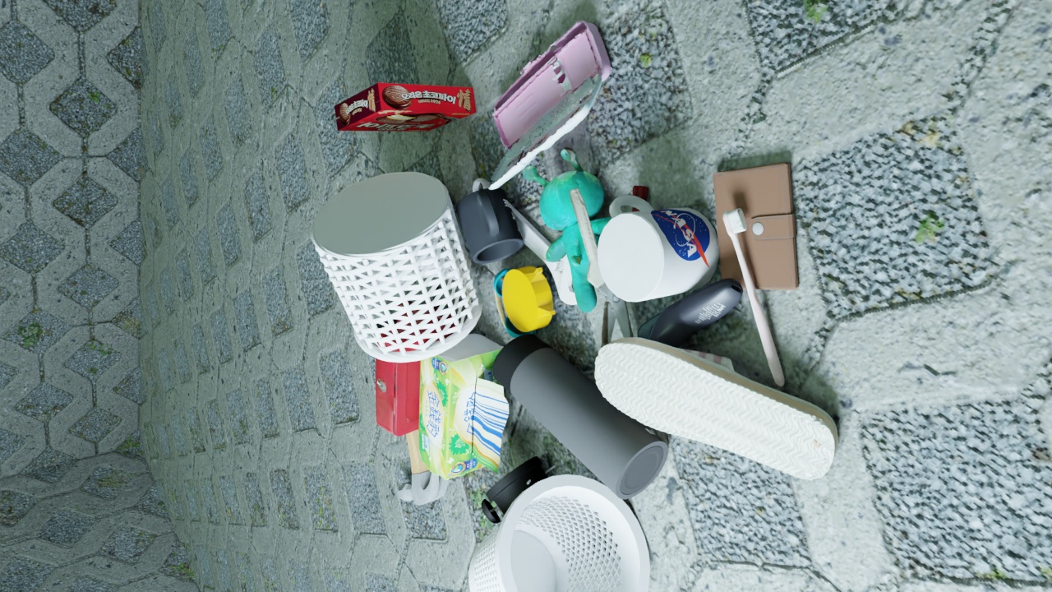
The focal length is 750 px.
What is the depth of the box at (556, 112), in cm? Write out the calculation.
Edge pixels: (593, 23), (490, 187)
Physical size across the line of sight ≈ 23.6 cm
Size in pixels = √((593 − 490)² + (187 − 23)²) = 194 px
Depth = focal length × physical size / size in pixels = 750 × 23.6 / 194 = 91.2 cm
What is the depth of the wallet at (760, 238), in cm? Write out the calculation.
Edge pixels: (750, 168), (762, 290)
Physical size across the line of sight ≈ 12.0 cm
Size in pixels = √((762 − 750)² + (290 − 168)²) = 123 px
Depth = focal length × physical size / size in pixels = 750 × 12.0 / 123 = 73.2 cm
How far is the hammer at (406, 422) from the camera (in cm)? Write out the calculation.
Edge pixels: (389, 361), (424, 504)
Physical size across the line of sight ≈ 25.6 cm
Size in pixels = √((424 − 389)² + (504 − 361)²) = 147 px
Depth = focal length × physical size / size in pixels = 750 × 25.6 / 147 = 130.6 cm
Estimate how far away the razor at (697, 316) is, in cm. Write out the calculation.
Edge pixels: (652, 340), (739, 283)
Physical size across the line of sight ≈ 10.9 cm
Size in pixels = √((739 − 652)² + (340 − 283)²) = 104 px
Depth = focal length × physical size / size in pixels = 750 × 10.9 / 104 = 78.6 cm
